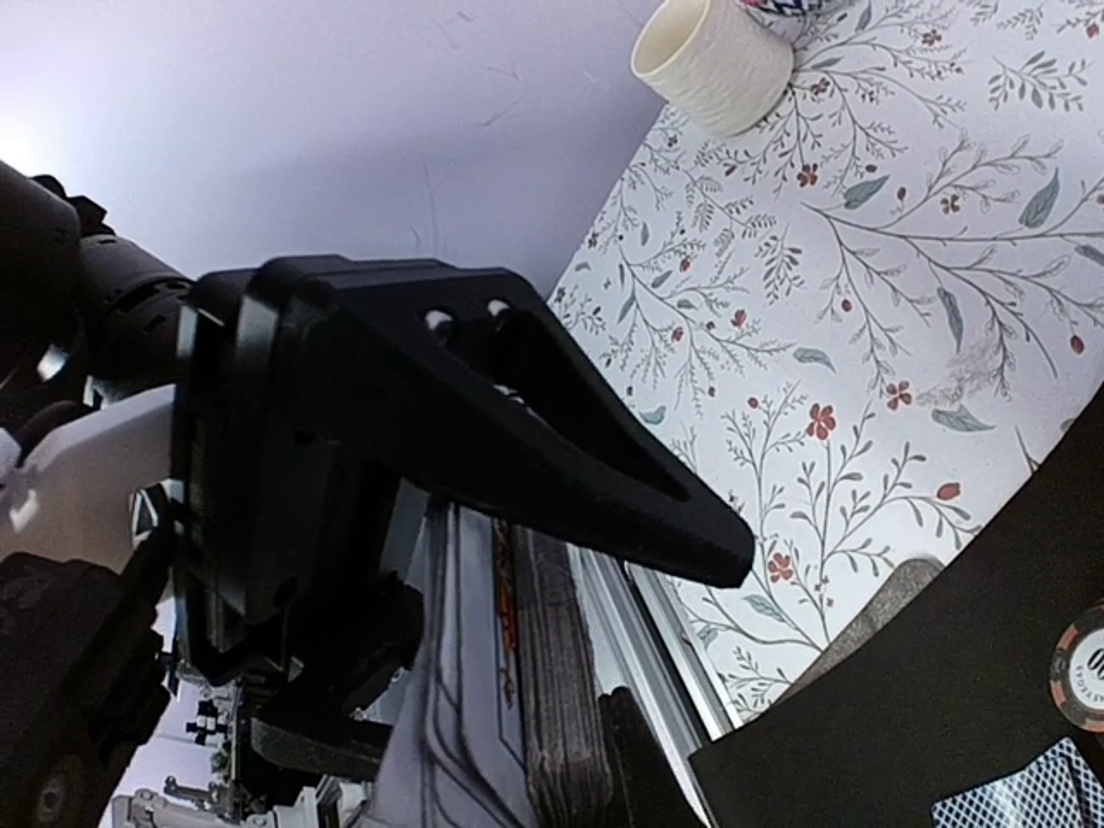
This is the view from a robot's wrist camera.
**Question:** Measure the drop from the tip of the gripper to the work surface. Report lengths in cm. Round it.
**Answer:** I'd estimate 19 centimeters.

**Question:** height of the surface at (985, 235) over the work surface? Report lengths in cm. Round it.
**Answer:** It's 0 centimeters up.

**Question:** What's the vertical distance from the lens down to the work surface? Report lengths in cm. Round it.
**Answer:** It's 25 centimeters up.

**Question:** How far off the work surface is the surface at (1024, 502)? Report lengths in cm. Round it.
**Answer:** Its height is 0 centimeters.

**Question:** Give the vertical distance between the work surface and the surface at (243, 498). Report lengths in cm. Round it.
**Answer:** Its height is 25 centimeters.

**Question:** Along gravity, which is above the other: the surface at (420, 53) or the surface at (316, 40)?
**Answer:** The surface at (316, 40) is higher.

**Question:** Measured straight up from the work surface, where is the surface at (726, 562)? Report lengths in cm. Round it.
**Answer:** Its height is 18 centimeters.

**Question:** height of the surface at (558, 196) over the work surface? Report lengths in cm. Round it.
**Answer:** It's 2 centimeters up.

